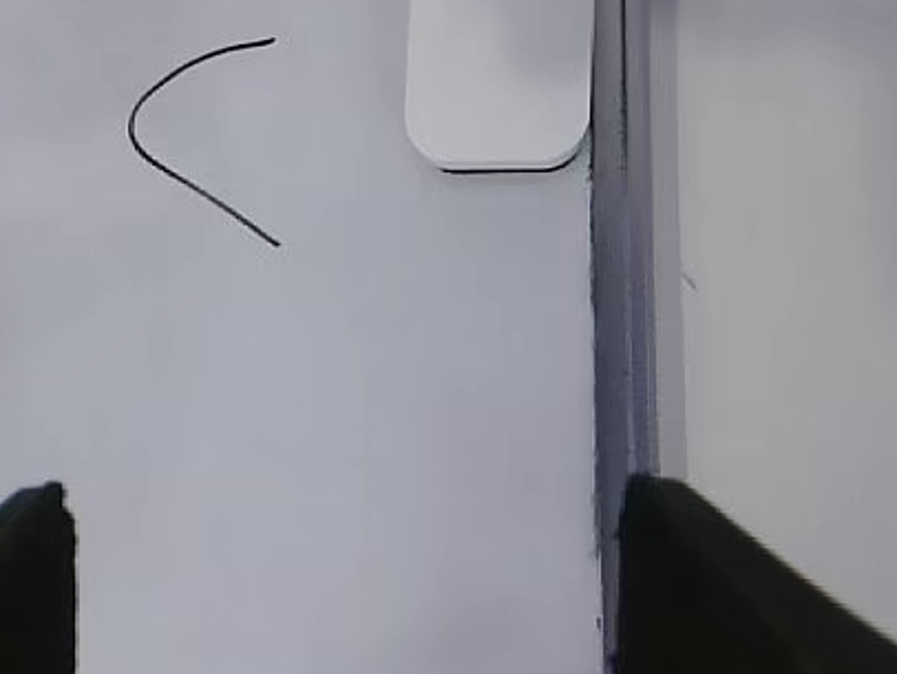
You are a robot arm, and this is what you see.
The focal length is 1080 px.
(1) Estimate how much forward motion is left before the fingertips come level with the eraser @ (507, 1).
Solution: Around 28.0 cm forward.
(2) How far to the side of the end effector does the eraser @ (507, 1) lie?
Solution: Roughly 6.2 cm to the right for the eraser @ (507, 1).
